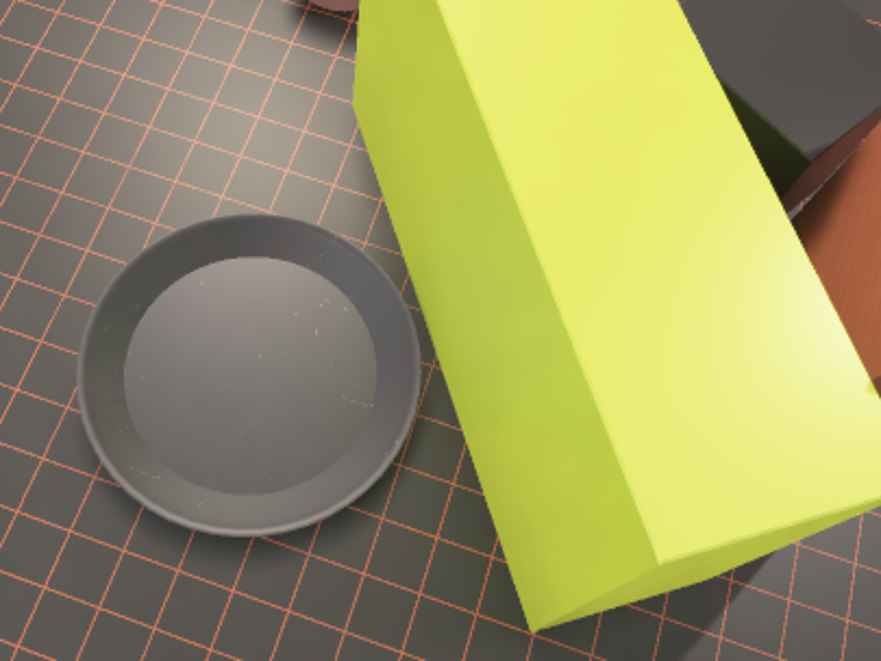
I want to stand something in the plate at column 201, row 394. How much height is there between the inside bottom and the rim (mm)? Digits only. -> 8
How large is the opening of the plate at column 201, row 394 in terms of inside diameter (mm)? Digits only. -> 137
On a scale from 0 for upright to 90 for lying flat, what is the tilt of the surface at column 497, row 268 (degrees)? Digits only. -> 0
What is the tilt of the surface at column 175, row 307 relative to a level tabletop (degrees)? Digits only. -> 0
